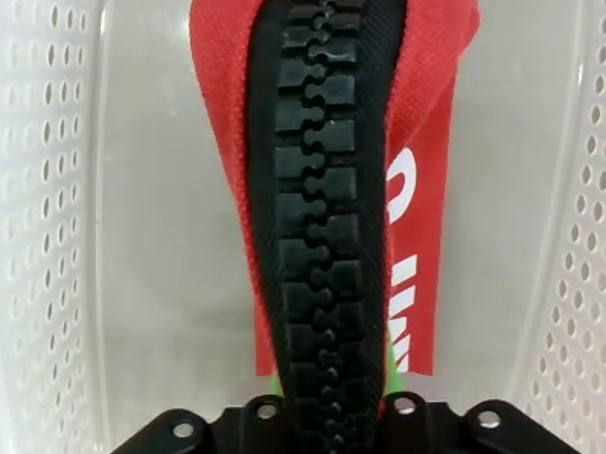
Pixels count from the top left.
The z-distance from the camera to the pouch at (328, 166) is 8 cm.
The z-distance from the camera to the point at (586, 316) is 19 cm.
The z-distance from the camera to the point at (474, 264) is 22 cm.
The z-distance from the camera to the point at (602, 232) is 18 cm.
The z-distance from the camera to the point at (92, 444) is 22 cm.
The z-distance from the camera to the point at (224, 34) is 9 cm.
